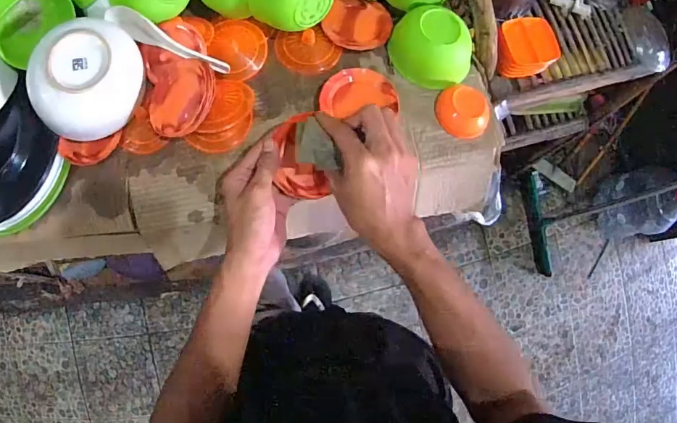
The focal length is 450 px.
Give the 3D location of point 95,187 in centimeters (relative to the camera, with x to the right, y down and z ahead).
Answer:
(-28.0, -2.1, 46.1)

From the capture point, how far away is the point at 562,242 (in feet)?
4.912

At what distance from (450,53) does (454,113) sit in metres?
0.075

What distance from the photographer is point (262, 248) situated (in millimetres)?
430

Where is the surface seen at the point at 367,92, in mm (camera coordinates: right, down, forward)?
(36, -138, 510)

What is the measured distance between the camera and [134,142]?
484 mm

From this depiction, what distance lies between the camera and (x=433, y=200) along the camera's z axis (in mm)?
563

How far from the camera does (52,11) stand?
0.455m

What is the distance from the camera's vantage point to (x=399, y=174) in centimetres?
42.2

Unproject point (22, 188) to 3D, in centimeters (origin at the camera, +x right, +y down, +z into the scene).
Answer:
(-37.2, -1.5, 43.2)

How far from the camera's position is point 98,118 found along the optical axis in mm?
429

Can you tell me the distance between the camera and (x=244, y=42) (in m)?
0.504

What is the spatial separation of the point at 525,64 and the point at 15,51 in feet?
2.274

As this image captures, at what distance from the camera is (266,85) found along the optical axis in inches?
20.86

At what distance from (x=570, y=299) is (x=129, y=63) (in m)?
1.651
